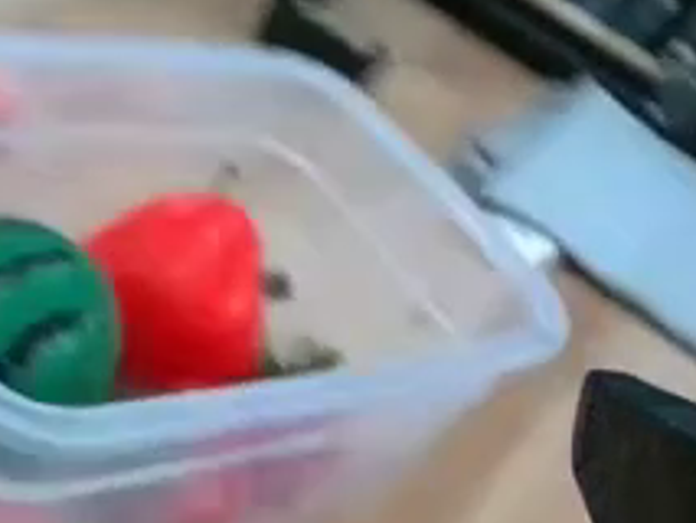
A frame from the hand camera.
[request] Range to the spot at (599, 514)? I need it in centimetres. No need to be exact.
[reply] Roughly 11 centimetres.
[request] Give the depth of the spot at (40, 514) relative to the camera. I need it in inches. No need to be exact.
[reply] Somewhere near 8 inches.
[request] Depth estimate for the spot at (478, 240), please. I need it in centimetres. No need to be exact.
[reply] Approximately 30 centimetres.
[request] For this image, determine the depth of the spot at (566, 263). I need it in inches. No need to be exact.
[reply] It's roughly 20 inches from the lens.
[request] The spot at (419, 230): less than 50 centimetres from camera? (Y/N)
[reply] Y
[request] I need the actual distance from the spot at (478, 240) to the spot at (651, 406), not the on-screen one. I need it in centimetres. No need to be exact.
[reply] roughly 19 centimetres
